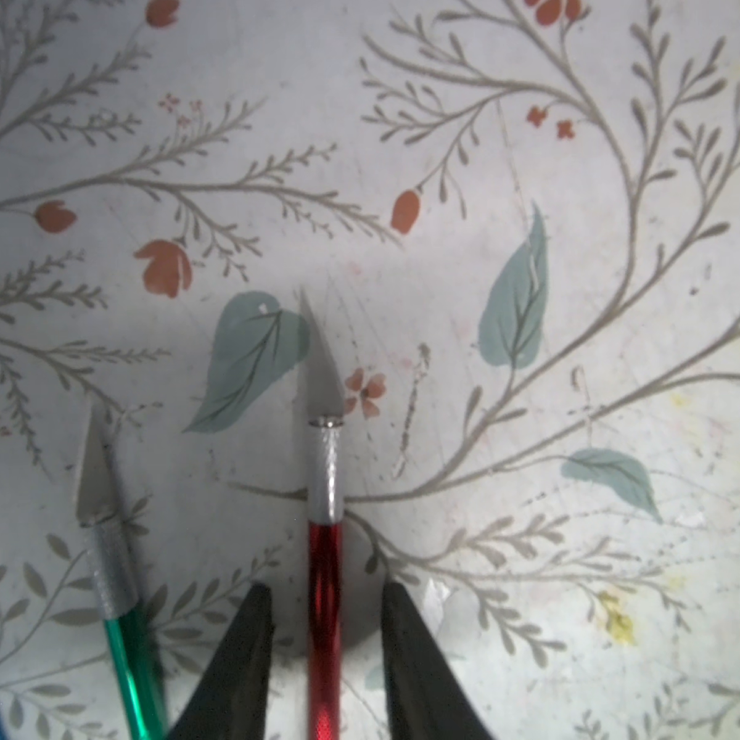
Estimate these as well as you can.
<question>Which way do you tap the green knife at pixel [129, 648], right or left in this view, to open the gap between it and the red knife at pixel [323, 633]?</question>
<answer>Left.</answer>
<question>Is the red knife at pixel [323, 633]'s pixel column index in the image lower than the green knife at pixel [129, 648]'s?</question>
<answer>No.</answer>
